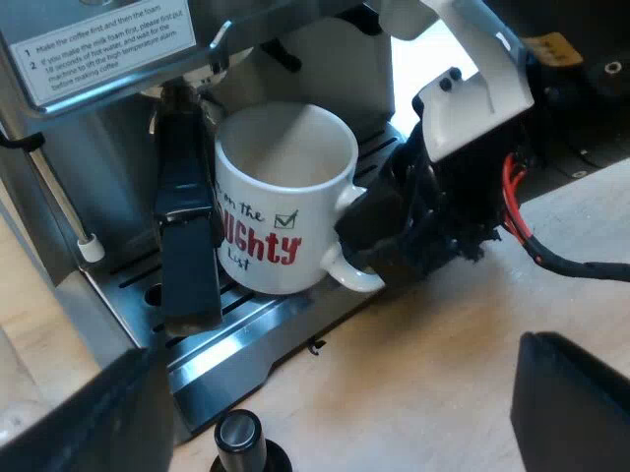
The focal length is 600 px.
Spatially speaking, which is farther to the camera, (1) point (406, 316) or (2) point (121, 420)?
(1) point (406, 316)

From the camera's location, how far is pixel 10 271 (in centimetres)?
48.1

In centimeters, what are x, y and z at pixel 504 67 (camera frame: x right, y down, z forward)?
(7.1, -7.2, 23.6)

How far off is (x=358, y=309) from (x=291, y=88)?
0.172 meters

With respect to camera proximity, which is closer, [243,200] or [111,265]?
[243,200]

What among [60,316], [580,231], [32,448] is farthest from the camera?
[580,231]

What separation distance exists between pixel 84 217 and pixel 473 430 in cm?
28.0

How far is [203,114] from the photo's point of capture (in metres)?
0.290

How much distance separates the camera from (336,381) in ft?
1.331

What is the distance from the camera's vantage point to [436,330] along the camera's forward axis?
433mm

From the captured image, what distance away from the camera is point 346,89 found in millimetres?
481

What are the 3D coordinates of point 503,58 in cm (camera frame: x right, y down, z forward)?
(7.1, -7.5, 23.5)

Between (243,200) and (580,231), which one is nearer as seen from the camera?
(243,200)

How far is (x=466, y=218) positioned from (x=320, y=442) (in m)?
0.186

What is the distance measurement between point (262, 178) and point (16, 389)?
205mm

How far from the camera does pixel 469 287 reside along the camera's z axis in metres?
0.461

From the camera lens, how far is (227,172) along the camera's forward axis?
32.1 centimetres

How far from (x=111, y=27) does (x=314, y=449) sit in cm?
26.6

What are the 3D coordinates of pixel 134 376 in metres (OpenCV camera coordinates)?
(-0.032, 0.021, 0.101)

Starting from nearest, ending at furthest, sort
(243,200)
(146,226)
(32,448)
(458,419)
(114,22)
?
1. (32,448)
2. (114,22)
3. (243,200)
4. (458,419)
5. (146,226)

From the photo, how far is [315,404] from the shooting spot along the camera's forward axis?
394 millimetres

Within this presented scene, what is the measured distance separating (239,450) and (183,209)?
13.5 cm

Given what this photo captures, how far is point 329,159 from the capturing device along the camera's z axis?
1.224ft
